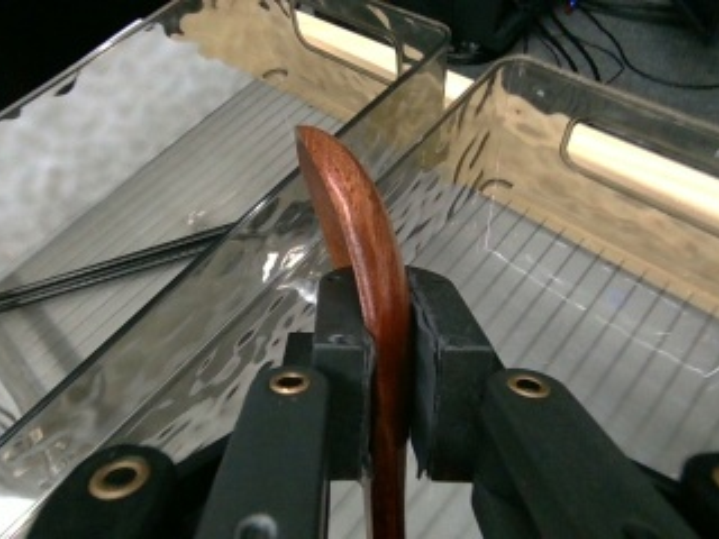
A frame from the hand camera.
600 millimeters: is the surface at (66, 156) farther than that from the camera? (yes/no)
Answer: No.
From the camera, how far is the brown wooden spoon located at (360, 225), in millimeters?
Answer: The camera is 87 millimeters from the brown wooden spoon located at (360, 225).
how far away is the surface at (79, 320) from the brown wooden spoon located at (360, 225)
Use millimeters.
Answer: Estimated: 226 millimeters.
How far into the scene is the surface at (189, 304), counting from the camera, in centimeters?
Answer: Its depth is about 17.2 centimeters.
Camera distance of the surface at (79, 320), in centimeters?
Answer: Depth: 25.2 centimeters.
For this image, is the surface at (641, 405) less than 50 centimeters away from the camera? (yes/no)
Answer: Yes.
